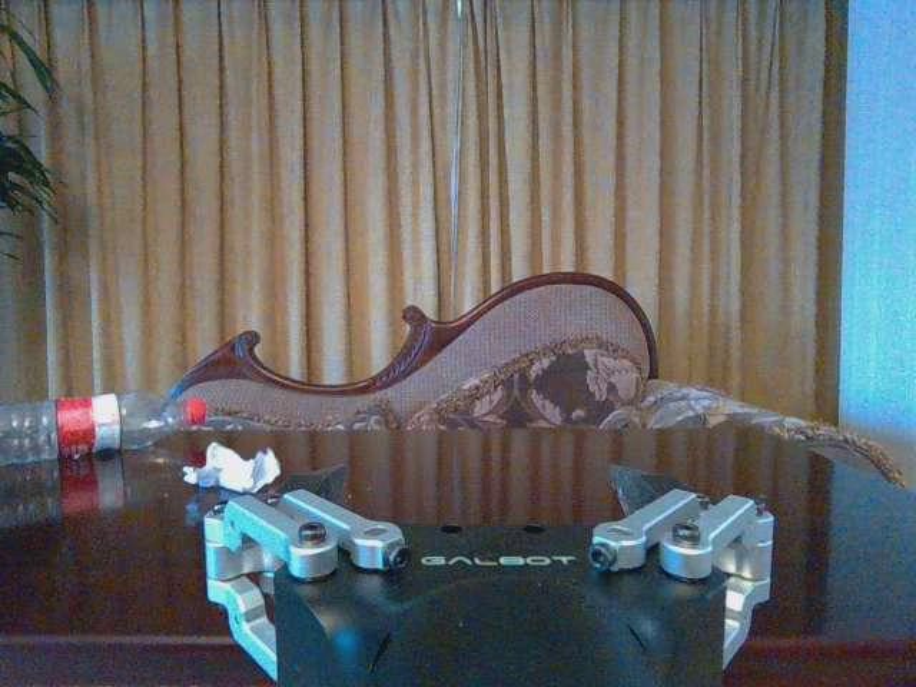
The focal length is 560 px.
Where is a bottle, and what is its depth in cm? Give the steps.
Location: (46, 430)
Opposite edges: (98, 396), (104, 449)
Apparent size = sqrt((104 - 98)^2 + (449 - 396)^2) = 53 px
Real size ≈ 5.6 cm
Depth = focal length * real size / apparent size = 560 * 5.6 / 53 = 59.2 cm
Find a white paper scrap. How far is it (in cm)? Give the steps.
Location: (226, 471)
Opposite edges: (229, 489), (233, 450)
Apparent size = sqrt((233 - 229)^2 + (489 - 450)^2) = 39 px
Real size ≈ 3.2 cm
Depth = focal length * real size / apparent size = 560 * 3.2 / 39 = 45.9 cm
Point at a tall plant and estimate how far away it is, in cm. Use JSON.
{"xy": [26, 189], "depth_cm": 199.9}
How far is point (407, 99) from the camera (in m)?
2.35
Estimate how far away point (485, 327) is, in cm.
185.8
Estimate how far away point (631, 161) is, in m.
2.39
